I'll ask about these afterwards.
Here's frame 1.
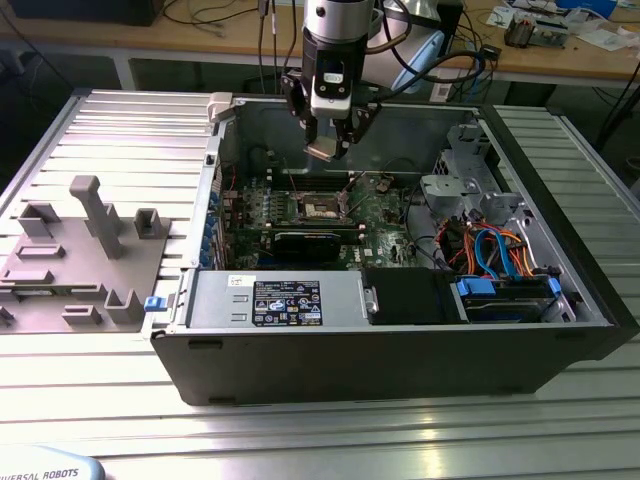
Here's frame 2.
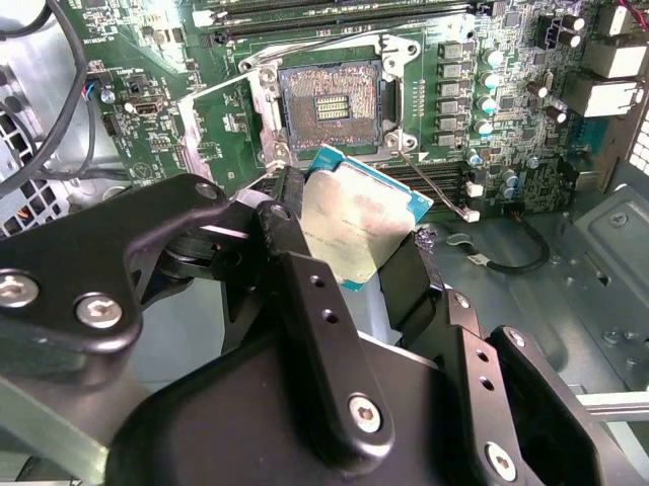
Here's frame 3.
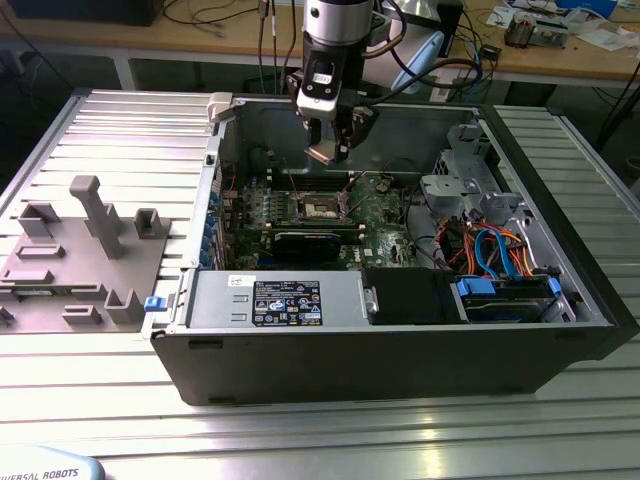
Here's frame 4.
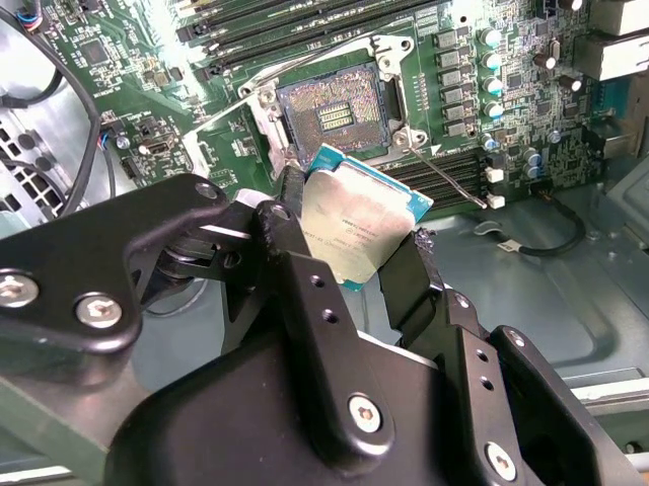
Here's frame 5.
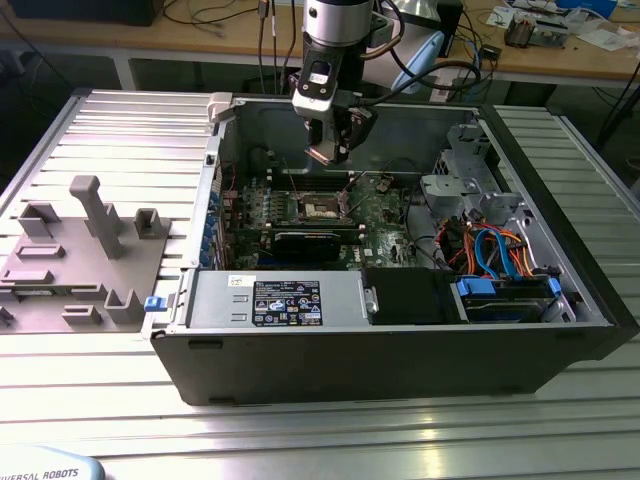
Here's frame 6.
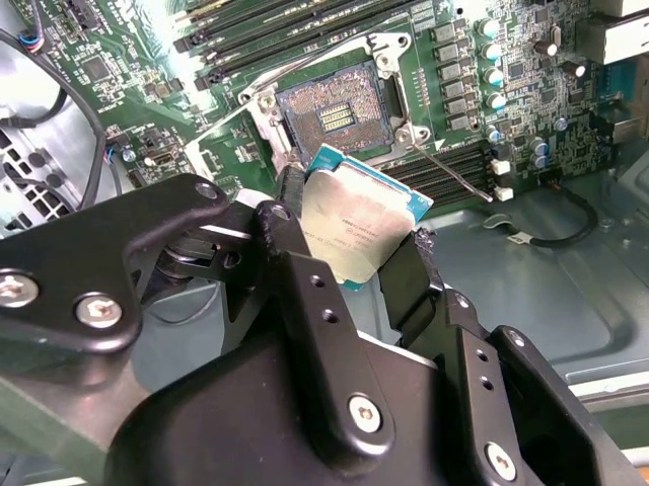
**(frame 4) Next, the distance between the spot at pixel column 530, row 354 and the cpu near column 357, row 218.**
Approx. 69 millimetres.

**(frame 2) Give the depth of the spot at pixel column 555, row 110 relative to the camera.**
Approx. 240 millimetres.

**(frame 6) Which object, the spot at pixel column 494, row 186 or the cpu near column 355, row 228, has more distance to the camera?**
The spot at pixel column 494, row 186.

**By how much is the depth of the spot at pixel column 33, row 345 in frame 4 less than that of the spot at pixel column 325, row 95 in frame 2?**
184 millimetres.

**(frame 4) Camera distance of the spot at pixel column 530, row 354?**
Approx. 102 millimetres.

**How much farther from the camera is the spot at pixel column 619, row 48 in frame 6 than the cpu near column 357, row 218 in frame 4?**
50 millimetres.

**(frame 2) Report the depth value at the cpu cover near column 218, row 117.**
Approx. 249 millimetres.

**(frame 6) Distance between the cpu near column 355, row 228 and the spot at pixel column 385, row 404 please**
Approx. 86 millimetres.

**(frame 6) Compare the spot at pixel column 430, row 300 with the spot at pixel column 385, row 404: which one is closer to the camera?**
The spot at pixel column 385, row 404.

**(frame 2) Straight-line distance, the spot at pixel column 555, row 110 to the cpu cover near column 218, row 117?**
Approx. 205 millimetres.

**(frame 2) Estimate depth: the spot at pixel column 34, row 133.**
Approx. 267 millimetres.

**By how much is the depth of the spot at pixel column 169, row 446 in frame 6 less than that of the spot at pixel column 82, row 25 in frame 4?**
165 millimetres.

